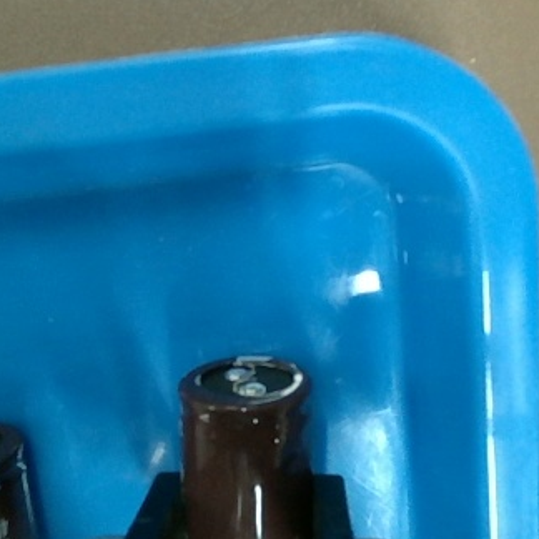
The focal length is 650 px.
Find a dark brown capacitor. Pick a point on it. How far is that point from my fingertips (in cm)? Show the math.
Where the fingertips would meet: pixel (247, 533), depth ≈ 16.4 cm
Dark brown capacitor: pixel (247, 508), depth ≈ 13.5 cm
Ahead = object depth - fingertip depth = 13.5 - 16.4 = -2.9 cm
Right of the fingertips ≈ 0.2 cm
Down from the fingertips ≈ -1.6 cm
Straight-line distance = sqrt(ahead^2 + right^2 + down^2) = sqrt((-2.9)^2 + 0.2^2 + (-1.6)^2) = 3.3 cm
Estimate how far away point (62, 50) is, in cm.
14.2
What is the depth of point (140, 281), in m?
0.154
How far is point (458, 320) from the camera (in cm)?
13.3
